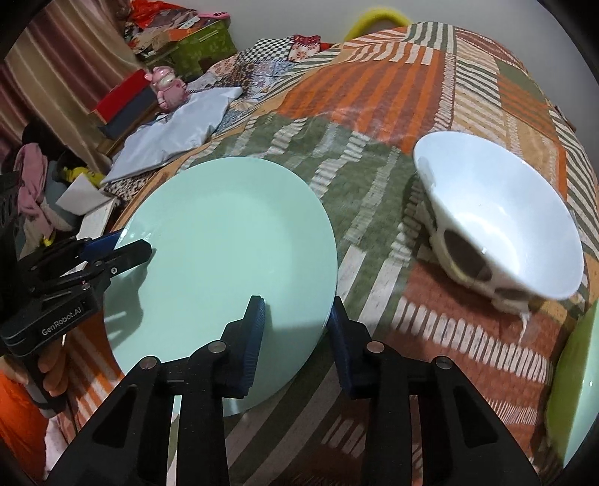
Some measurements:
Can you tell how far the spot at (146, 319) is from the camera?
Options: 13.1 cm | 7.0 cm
13.1 cm
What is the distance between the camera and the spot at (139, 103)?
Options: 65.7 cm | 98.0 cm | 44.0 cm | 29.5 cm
65.7 cm
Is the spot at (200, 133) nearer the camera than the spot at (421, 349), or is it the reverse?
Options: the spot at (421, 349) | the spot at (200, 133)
the spot at (421, 349)
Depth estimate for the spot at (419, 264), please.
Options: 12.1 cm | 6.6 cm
12.1 cm
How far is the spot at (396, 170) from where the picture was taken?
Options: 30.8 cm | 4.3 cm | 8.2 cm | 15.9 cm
15.9 cm
